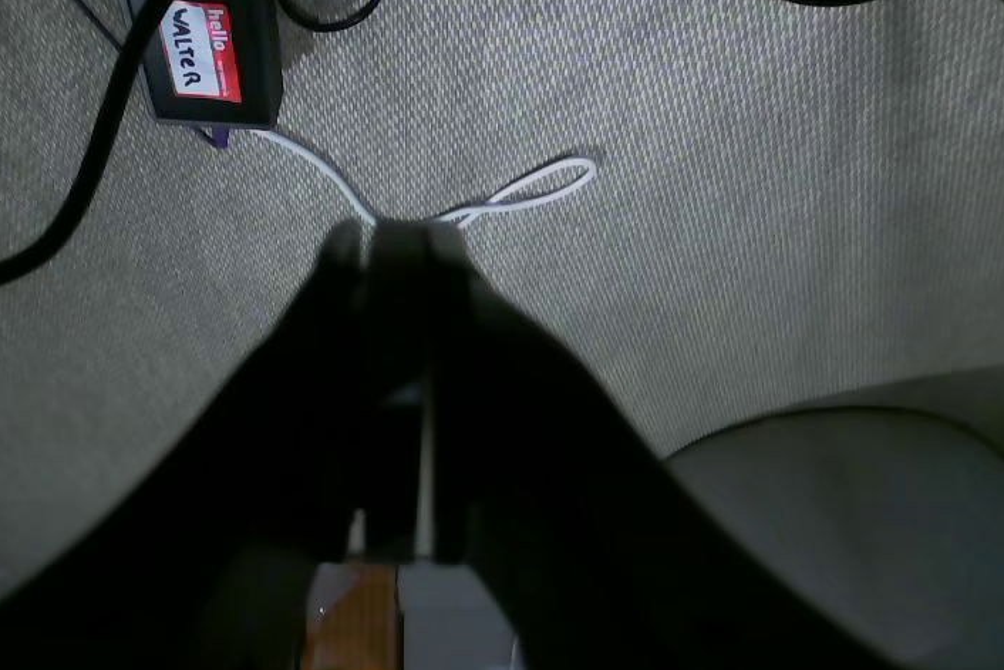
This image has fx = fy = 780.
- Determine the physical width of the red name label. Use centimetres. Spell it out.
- five centimetres
